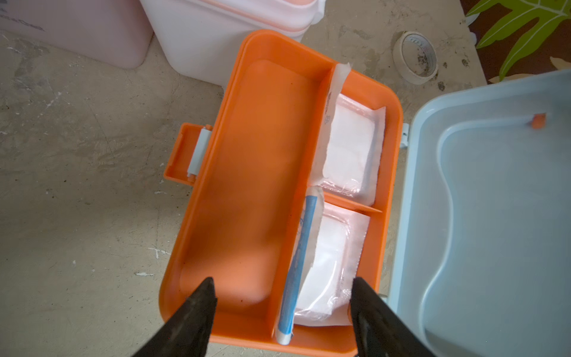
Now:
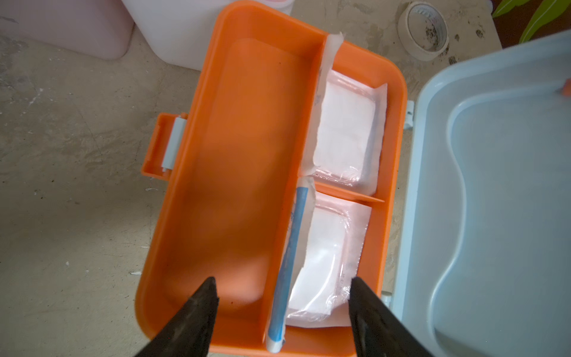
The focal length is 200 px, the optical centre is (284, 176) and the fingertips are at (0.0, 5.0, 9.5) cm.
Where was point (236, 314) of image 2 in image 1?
[245, 311]
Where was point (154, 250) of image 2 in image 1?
[178, 249]
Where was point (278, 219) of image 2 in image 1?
[287, 224]
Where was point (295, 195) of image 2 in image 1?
[305, 202]
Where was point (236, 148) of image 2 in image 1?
[252, 157]
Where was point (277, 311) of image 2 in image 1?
[287, 306]
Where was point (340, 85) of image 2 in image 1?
[344, 106]
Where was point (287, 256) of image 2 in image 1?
[297, 257]
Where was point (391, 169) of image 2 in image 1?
[388, 183]
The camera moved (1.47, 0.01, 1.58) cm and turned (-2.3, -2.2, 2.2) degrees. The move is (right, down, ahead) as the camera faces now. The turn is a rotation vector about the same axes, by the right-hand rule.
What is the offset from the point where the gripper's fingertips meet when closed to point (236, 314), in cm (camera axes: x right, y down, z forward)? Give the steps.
In image 1: (245, 311)
Lens distortion: small
Corrected for the turn = (245, 311) rotated by (2.3, 2.2, -2.2) degrees = (259, 300)
Parallax in x = 259 - 236 = 23 px
Pixels from centre = 259 - 284 = -25 px
Depth = (focal length × move right - pixels from centre × move ahead) / parallax = (200 × 1.47 - (-25) × 1.58) / 23 = (294 - (-39.5)) / 23 = 333.5 / 23 = 14.5 cm
Right of the camera ≈ -3.4 cm
Down from the camera ≈ 9.3 cm
From the fingertips = (right, down, depth) - fingertips = (-3.4, 9.3, 14.5) - (0.0, 5.0, 9.5) = (-3.4, 4.3, 5.0) cm
Between the fingers? no
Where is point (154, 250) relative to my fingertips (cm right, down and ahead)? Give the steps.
In image 1: (178, 249)
Lens distortion: small
Corrected for the turn = (178, 249) rotated by (2.3, 2.2, -2.2) degrees = (192, 242)
Parallax in x = 192 - 154 = 38 px
Pixels from centre = 192 - 284 = -92 px
Depth = (focal length × move right - pixels from centre × move ahead) / parallax = (200 × 1.47 - (-92) × 1.58) / 38 = (294 - (-145.36)) / 38 = 439.36 / 38 = 11.6 cm
Right of the camera ≈ -7.6 cm
Down from the camera ≈ 4.1 cm
From the fingertips = (right, down, depth) - fingertips = (-7.6, 4.1, 11.6) - (0.0, 5.0, 9.5) = (-7.6, -0.9, 2.1) cm
Between the fingers? no
